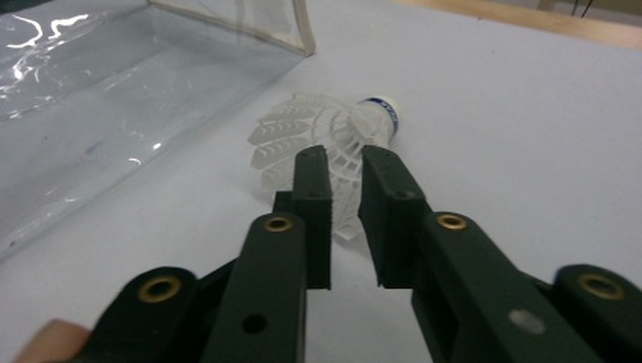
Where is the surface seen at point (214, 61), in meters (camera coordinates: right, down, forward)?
(-0.080, -0.090, 0.247)

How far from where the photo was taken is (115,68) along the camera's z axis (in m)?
0.247

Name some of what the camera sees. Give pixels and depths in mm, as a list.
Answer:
- white worktop (514,136): 181 mm

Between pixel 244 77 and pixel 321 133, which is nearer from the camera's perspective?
pixel 321 133

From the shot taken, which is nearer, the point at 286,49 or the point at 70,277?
the point at 70,277

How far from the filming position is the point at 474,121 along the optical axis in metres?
0.191

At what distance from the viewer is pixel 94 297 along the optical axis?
0.429 ft

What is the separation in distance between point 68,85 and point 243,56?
12.6cm

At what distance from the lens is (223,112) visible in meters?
0.206

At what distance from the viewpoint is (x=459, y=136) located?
0.602 feet

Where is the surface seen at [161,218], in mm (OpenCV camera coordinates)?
(-75, 18, 155)

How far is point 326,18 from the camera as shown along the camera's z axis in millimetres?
290

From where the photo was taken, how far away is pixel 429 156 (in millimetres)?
174

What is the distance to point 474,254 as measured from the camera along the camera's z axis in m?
0.063

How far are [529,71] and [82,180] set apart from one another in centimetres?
28.3

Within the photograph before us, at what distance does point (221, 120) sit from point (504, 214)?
6.37 inches

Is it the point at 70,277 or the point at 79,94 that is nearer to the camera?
the point at 70,277
